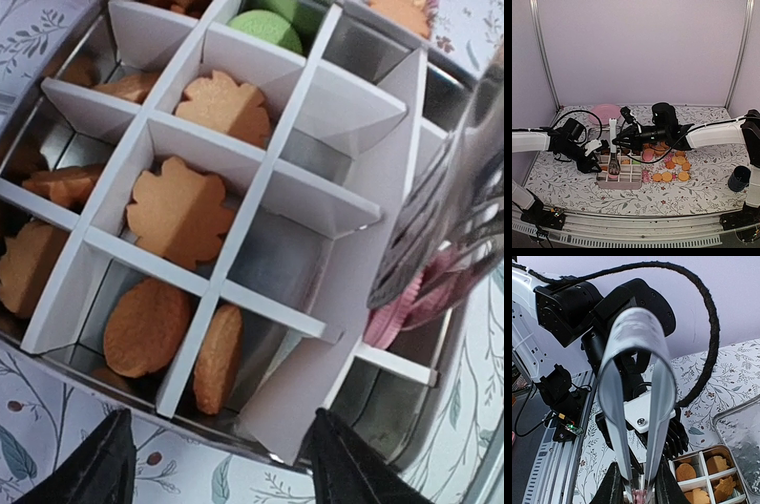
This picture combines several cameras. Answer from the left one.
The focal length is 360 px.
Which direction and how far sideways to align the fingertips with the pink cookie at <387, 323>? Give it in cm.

right: 4.7 cm

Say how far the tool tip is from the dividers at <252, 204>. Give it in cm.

6.8 cm

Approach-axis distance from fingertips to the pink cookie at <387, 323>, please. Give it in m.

0.014 m

